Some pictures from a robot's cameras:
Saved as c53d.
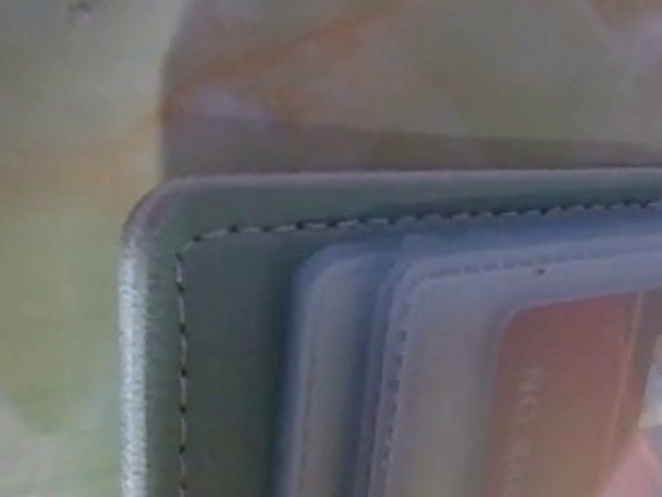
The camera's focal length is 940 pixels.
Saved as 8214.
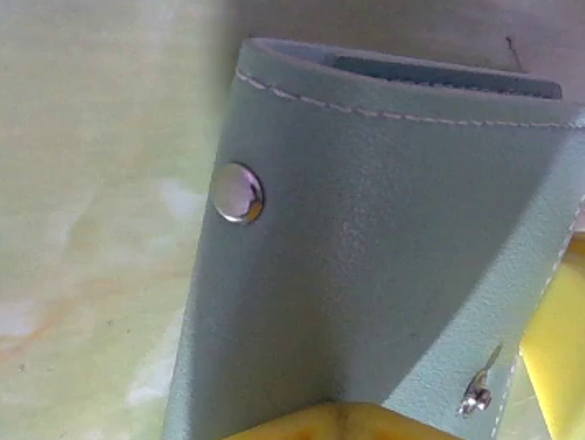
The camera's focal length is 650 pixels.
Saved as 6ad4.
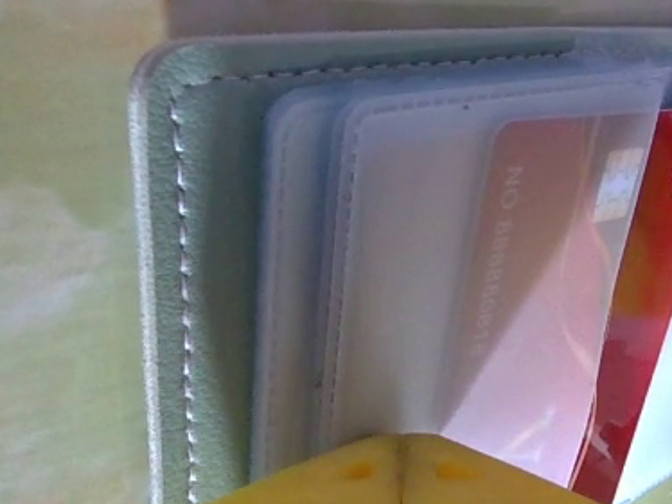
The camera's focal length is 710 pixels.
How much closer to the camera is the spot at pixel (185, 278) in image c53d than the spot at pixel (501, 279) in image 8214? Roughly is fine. 3 cm
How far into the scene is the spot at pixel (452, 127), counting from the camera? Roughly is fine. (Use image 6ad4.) around 8 cm
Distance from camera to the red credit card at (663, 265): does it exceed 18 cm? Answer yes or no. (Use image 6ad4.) no
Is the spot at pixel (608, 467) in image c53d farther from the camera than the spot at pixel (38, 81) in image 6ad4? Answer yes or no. yes
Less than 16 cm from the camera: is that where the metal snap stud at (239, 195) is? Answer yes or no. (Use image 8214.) yes
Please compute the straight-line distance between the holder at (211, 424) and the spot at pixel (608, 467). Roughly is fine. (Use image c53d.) around 4 cm
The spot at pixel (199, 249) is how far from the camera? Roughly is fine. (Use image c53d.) around 7 cm
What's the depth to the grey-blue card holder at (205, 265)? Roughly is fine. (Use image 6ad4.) around 7 cm
